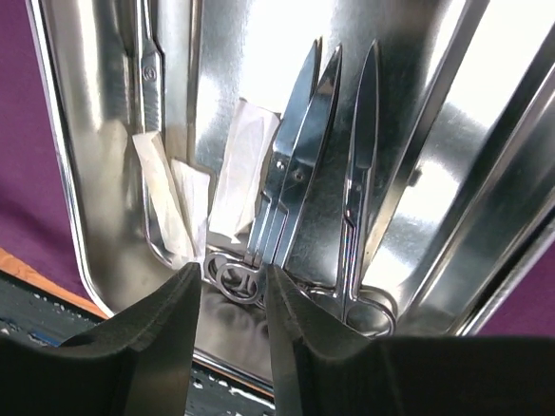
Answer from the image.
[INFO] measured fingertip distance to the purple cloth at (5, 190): 182 millimetres
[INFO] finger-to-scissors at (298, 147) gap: 57 millimetres
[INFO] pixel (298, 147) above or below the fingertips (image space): above
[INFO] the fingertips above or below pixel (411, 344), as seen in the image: above
